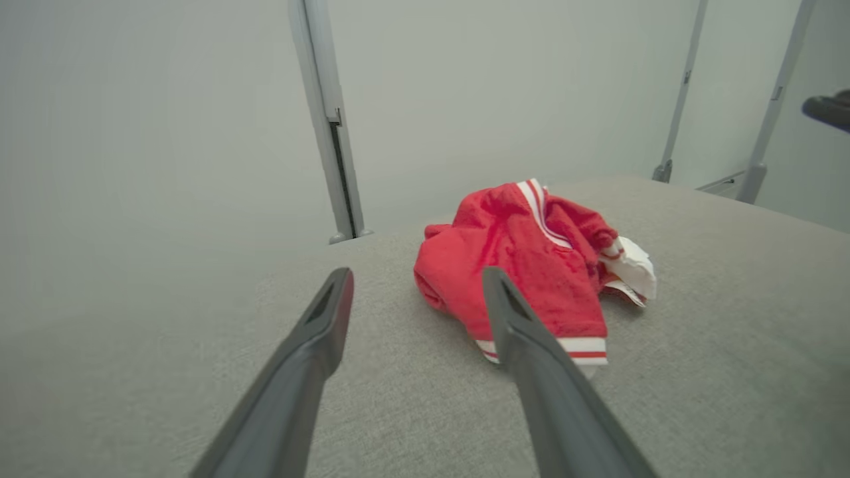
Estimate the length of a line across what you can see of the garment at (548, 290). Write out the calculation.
Actual size ≈ 15.1 cm
Opposite edges: (455, 216), (605, 336)
Size in the image = √((605 - 455)² + (336 - 216)²) = 192 px
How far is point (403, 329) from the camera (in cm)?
25.3
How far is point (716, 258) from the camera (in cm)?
32.7
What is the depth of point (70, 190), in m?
0.51
